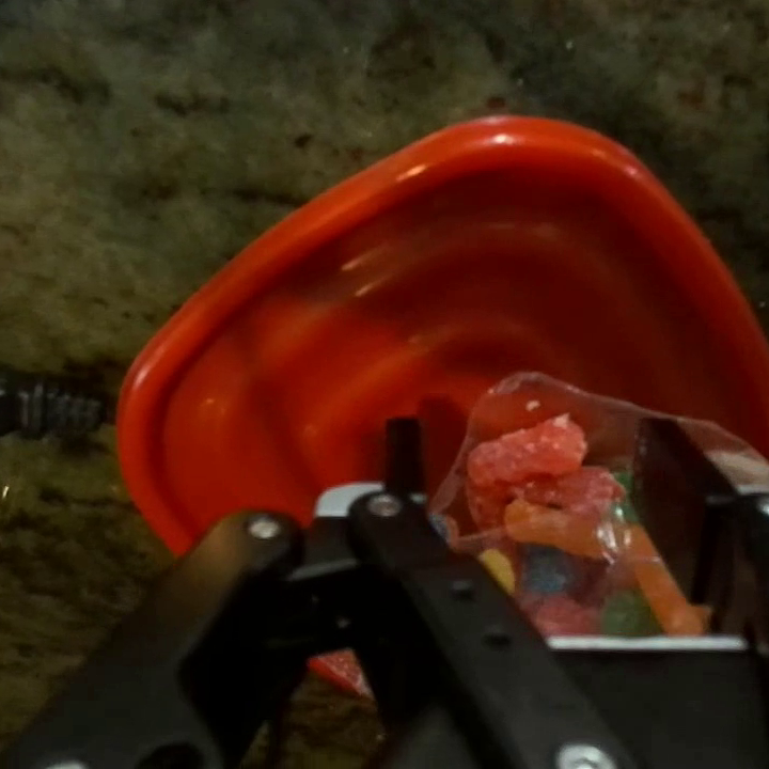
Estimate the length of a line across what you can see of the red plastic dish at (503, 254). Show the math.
Physical span ≈ 13.8 cm
Opposite edges: (130, 370), (725, 269)
Span in the image = √((725 − 130)² + (370 − 269)²) = 604 px
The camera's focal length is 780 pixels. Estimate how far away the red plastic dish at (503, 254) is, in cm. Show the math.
Depth = focal length × physical span / span in the image = 780 × 13.8 / 604 = 17.8 cm
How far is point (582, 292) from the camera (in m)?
0.181
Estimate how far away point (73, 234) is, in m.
0.183
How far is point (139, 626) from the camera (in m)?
0.097
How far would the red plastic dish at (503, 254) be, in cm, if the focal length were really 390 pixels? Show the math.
Depth = focal length × physical span / span in the image = 390 × 13.8 / 604 = 8.9 cm
